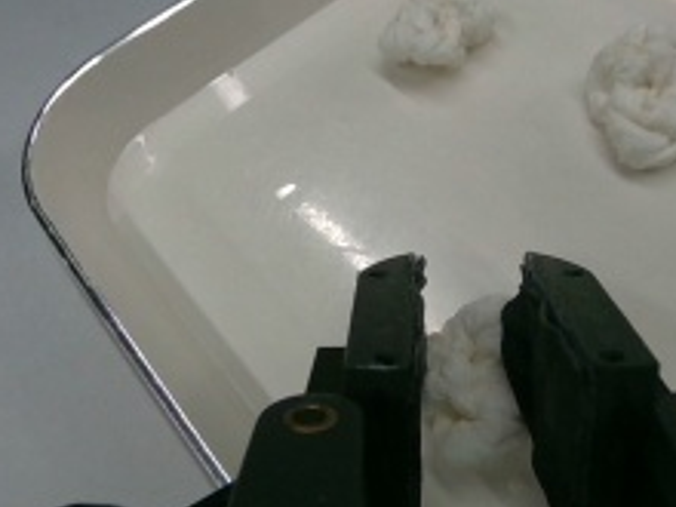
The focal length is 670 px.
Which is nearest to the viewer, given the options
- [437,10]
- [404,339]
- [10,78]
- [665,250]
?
[404,339]

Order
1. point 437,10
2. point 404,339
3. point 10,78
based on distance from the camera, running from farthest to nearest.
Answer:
point 10,78 > point 437,10 > point 404,339

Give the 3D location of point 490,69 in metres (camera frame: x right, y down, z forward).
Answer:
(0.034, -0.041, 0.148)

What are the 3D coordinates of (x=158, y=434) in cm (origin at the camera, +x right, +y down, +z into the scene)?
(-3.2, 3.2, 12.3)

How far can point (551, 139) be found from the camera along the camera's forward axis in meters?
0.134

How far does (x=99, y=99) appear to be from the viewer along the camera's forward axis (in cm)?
15.2

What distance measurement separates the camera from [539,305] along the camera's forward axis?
0.083 meters

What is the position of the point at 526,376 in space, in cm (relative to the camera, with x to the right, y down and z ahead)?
(2.5, 1.6, 8.6)

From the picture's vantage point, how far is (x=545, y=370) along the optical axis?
3.13 inches

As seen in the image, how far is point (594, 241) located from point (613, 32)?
5.6 cm

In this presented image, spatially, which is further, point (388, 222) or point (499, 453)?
point (388, 222)

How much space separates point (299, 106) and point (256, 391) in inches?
2.65

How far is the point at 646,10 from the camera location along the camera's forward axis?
5.77 inches

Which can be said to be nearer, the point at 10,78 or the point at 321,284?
the point at 321,284

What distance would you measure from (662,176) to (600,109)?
0.060 feet

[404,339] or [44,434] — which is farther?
[44,434]

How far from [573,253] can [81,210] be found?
0.099 metres

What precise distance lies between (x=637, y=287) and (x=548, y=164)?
3.2cm

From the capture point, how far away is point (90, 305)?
14.1 cm

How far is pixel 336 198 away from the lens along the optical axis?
0.455ft

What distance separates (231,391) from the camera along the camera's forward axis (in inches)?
4.79

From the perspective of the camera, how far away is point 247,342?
12.6 centimetres

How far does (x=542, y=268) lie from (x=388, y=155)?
0.201ft
